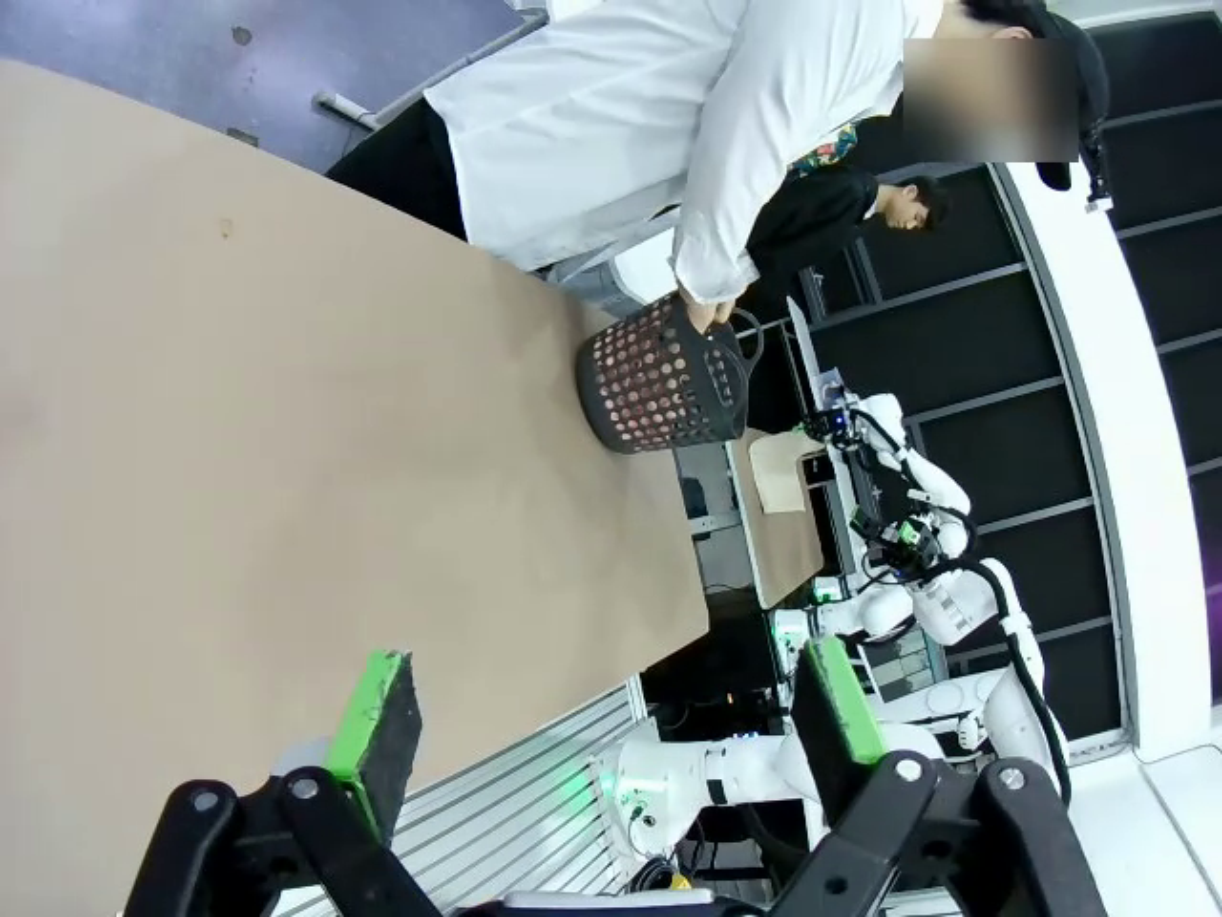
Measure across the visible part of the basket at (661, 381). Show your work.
True size ≈ 21.4 cm
Edges: (654, 301), (677, 447)
Size in the image = √((677 - 654)² + (447 - 301)²) = 148 px
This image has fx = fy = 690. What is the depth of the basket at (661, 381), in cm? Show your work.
Distance = focal length · true size / size in the image = 690 · 21.4 / 148 = 99.8 cm
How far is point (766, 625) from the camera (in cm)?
205.0
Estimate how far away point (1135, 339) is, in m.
3.430
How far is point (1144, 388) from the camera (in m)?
3.416
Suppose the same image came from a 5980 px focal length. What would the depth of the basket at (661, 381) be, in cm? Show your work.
Distance = focal length · true size / size in the image = 5980 · 21.4 / 148 = 864.7 cm
